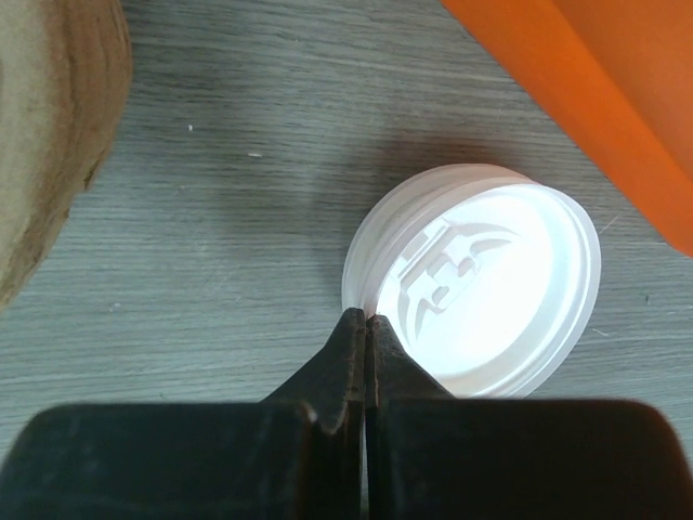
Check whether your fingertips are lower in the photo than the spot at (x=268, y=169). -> yes
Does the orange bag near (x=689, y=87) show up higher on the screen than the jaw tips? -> yes
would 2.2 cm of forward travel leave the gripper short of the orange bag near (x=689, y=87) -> no
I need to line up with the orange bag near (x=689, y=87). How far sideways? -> 69 mm to the right
